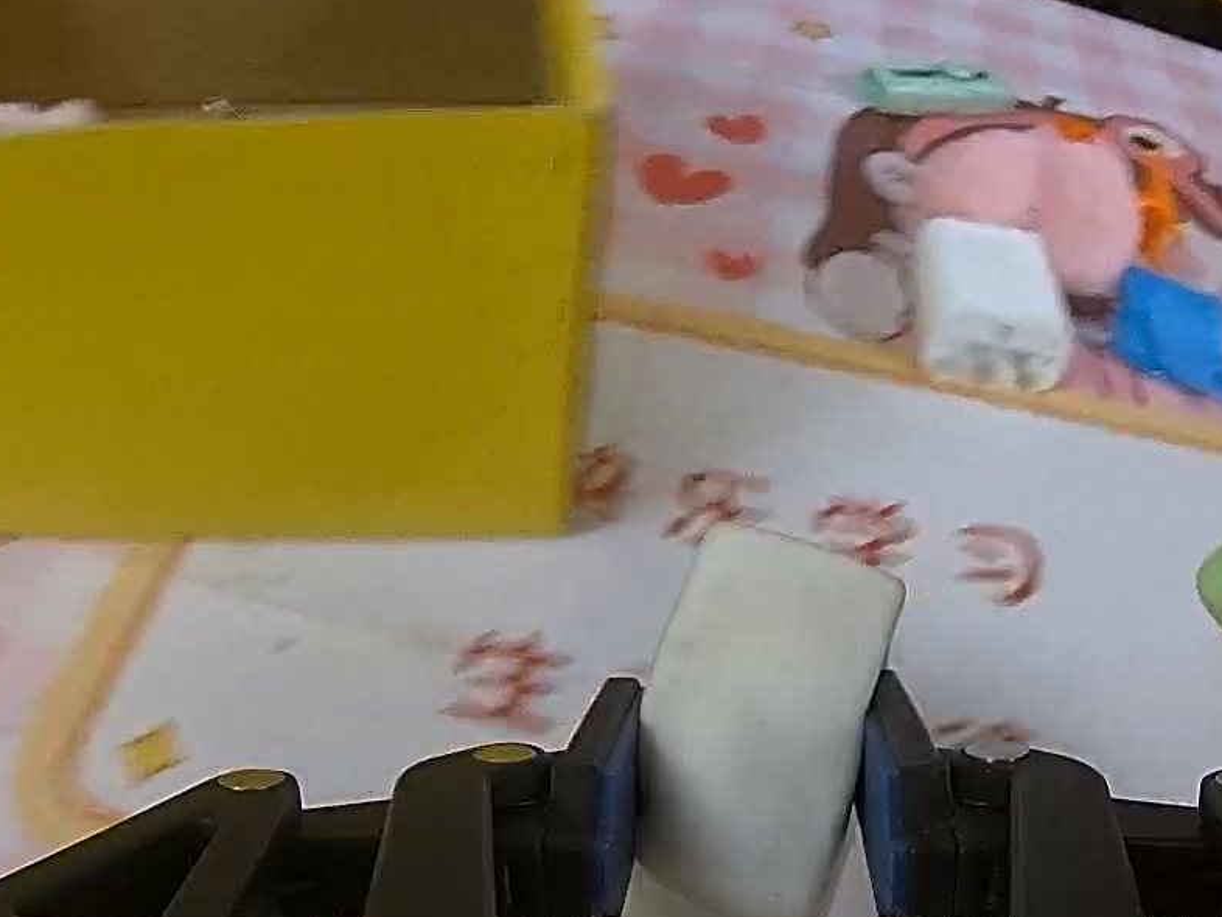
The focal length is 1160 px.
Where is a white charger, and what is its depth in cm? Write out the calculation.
Position in the image: (991, 297)
Edge pixels: (913, 306), (1067, 306)
Size in pixels = 1067 − 913 = 154 px
True size ≈ 4.7 cm
Distance = focal length × true size ÷ size in pixels = 1160 × 4.7 ÷ 154 = 35.4 cm
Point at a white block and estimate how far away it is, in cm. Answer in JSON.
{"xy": [767, 746], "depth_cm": 13.0}
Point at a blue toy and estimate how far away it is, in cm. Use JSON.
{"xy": [1183, 330], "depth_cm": 36.0}
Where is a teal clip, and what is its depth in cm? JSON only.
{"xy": [925, 83], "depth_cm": 46.4}
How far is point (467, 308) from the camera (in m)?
0.223
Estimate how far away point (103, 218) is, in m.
0.188
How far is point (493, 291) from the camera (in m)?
0.222
